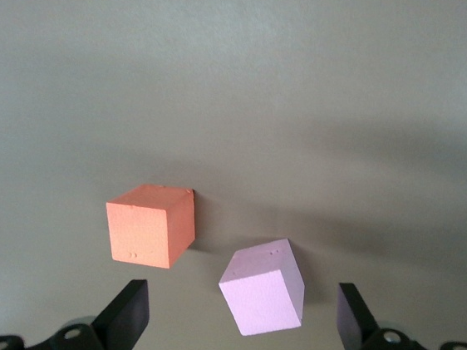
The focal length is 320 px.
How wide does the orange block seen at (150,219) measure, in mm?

82mm

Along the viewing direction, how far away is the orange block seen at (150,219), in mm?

288mm

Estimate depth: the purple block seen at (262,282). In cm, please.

28.3cm

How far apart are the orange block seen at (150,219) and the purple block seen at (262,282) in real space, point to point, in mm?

114mm

